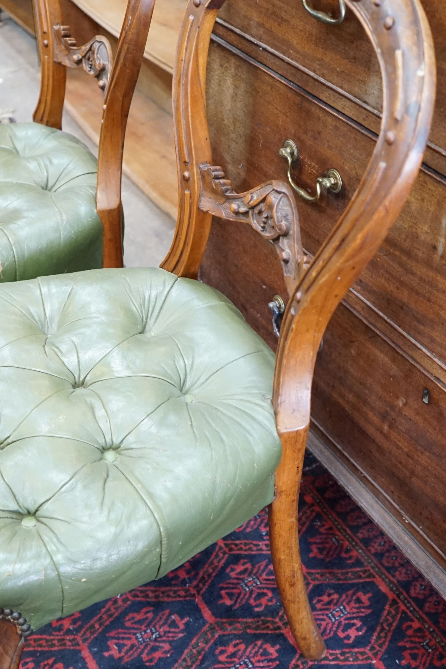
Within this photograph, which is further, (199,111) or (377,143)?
(199,111)

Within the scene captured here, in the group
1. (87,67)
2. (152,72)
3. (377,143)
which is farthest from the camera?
(152,72)

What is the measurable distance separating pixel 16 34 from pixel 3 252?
2.16 metres

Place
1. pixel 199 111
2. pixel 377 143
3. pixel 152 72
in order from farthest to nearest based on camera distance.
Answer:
pixel 152 72 → pixel 199 111 → pixel 377 143

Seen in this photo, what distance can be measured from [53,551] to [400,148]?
0.54 meters

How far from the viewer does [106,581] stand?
908mm

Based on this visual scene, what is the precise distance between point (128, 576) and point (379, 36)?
628mm

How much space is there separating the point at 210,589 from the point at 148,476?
531mm

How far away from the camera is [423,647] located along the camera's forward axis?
1.35m

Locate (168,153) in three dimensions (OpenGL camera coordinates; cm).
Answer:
(-15, 51, -238)

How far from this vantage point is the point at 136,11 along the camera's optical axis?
4.02 ft

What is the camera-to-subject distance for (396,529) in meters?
1.32

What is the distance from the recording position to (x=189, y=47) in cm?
112

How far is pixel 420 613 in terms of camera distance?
1399 mm

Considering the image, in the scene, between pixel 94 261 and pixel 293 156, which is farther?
pixel 94 261

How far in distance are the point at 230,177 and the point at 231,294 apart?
0.24 m

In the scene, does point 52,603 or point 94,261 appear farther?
point 94,261

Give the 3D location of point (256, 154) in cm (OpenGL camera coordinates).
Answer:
(5, 28, -133)

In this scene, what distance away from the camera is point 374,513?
1354 millimetres

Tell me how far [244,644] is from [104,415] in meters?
0.53

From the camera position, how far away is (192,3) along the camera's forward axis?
1104mm

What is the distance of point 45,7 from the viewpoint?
4.77 ft

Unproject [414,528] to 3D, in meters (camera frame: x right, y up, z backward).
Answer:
(0.28, -0.29, -1.27)
